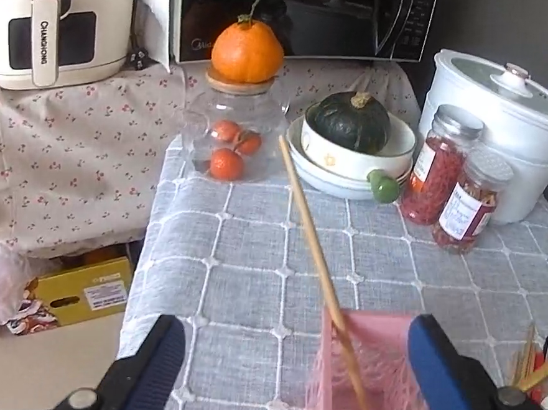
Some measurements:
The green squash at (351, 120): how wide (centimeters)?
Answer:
10.4 centimetres
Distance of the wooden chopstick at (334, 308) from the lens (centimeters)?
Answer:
23.0 centimetres
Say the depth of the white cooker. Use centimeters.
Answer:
37.8 centimetres
